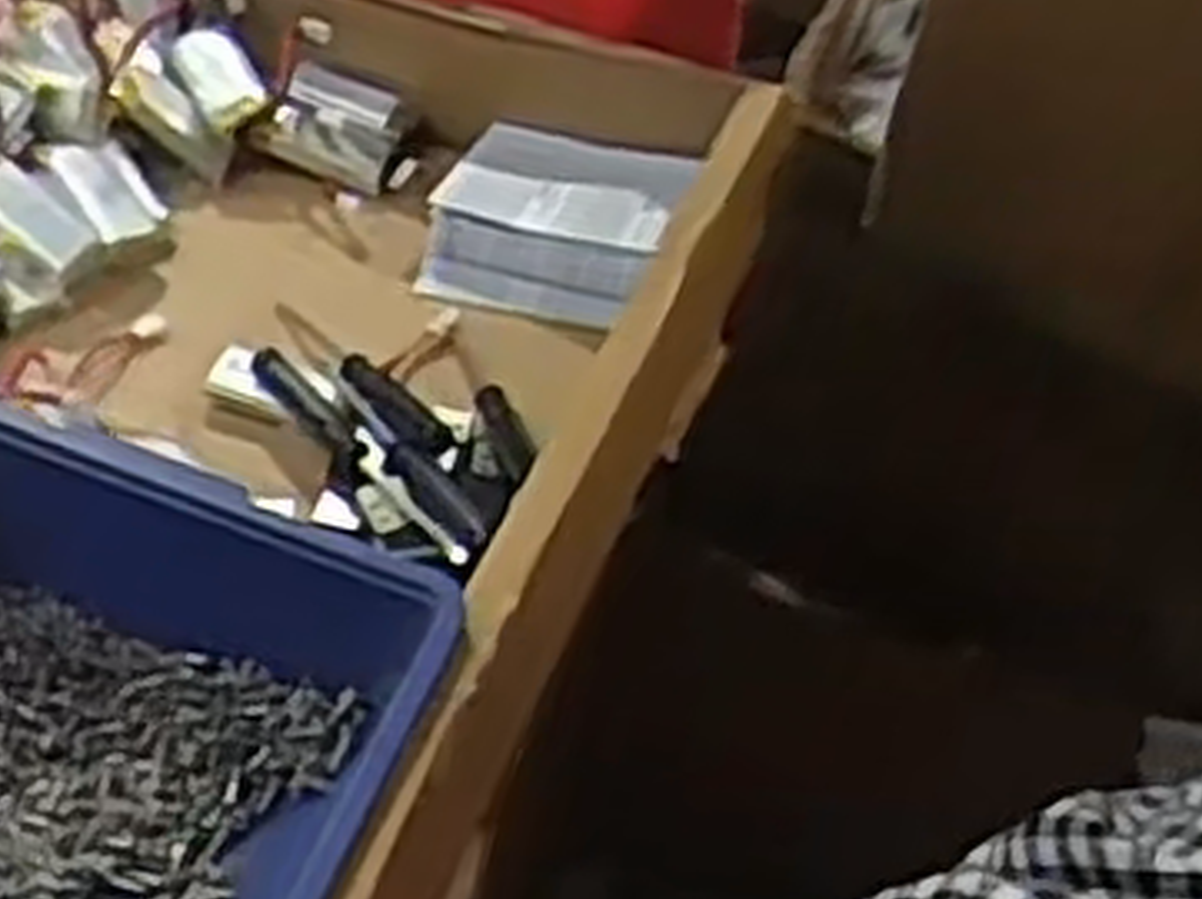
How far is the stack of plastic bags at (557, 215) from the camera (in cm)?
58.7
